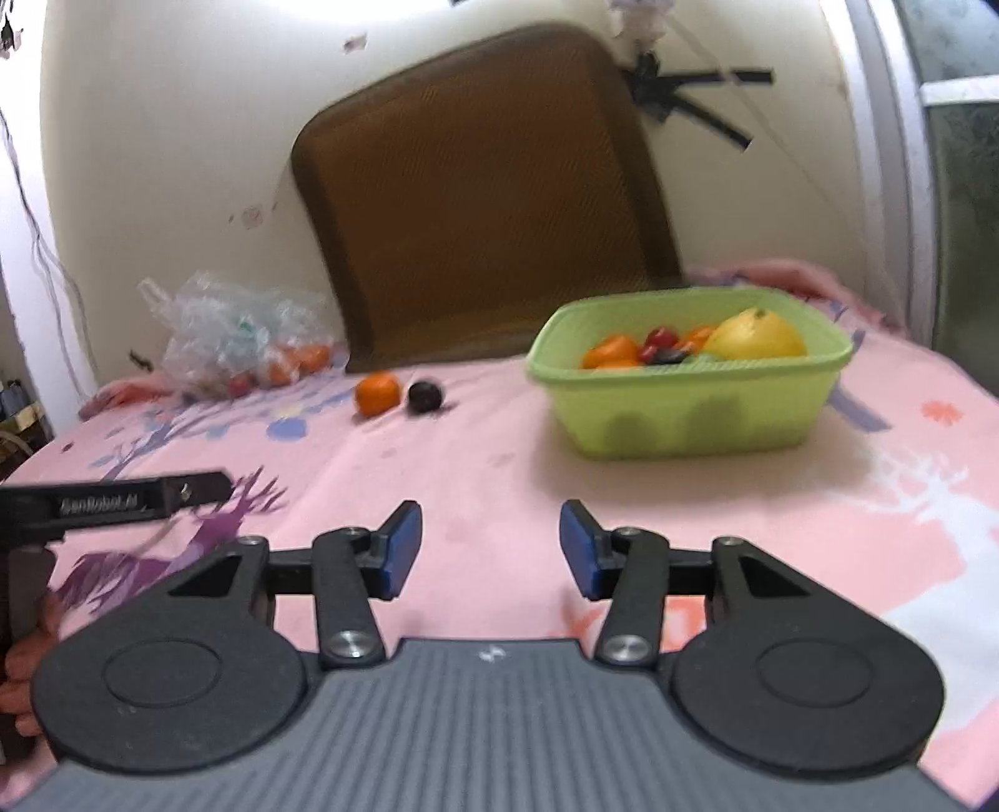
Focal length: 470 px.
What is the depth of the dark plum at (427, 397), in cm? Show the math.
Physical span ~ 2.9 cm
Edge pixels: (406, 397), (444, 397)
Span in the image = 444 - 406 = 38 px
Distance from the camera = focal length * physical span / span in the image = 470 * 2.9 / 38 = 35.9 cm
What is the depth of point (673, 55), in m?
0.361
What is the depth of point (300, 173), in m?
0.480
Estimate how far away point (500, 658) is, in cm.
5.2
